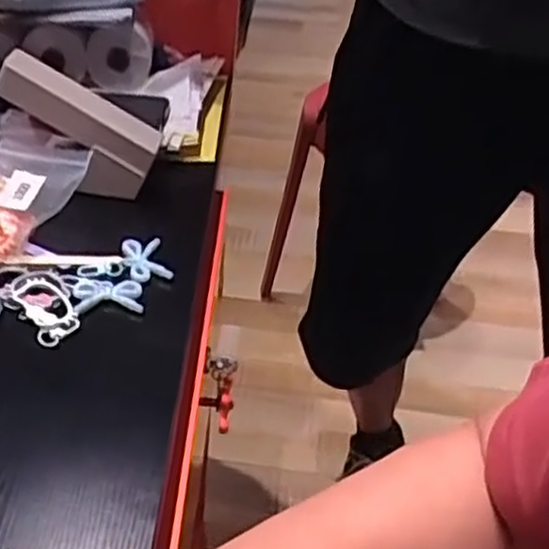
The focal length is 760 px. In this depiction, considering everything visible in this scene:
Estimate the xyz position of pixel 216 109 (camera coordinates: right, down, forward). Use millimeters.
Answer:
(-56, -140, 709)

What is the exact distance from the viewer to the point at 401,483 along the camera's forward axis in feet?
1.17

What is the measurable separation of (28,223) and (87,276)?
0.195 ft

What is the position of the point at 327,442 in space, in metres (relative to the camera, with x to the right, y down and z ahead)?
(0.094, 0.307, 1.378)

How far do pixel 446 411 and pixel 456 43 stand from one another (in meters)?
0.87

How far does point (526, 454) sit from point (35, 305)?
300mm

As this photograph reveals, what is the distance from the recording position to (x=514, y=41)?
758 mm

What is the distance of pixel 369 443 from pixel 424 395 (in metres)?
0.30

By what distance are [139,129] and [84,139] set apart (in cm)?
4.3

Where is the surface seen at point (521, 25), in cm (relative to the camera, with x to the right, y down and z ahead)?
(20.2, -20.2, 74.6)

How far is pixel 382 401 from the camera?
120.2 centimetres

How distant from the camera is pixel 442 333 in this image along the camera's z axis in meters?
1.60

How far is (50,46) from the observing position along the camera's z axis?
2.205ft

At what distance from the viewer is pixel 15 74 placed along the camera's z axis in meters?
0.56

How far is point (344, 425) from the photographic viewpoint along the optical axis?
55.64 inches

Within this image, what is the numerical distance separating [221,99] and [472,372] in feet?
3.16

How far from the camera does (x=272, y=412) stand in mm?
1422

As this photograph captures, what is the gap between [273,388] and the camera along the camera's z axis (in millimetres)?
1467
